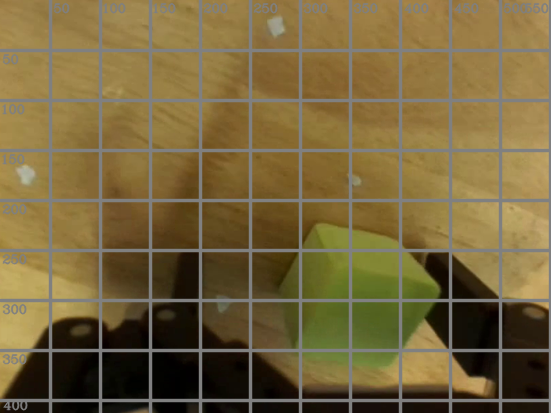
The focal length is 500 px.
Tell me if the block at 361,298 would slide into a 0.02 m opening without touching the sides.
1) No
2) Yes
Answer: 1) No
